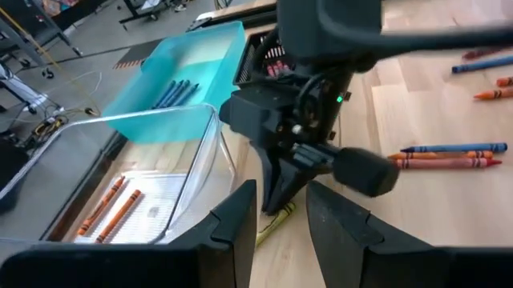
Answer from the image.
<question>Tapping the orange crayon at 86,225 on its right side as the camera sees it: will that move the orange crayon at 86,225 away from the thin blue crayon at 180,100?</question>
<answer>Yes.</answer>
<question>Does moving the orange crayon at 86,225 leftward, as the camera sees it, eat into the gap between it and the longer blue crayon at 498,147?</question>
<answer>No.</answer>
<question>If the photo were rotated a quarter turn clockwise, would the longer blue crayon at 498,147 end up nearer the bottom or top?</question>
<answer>Bottom.</answer>
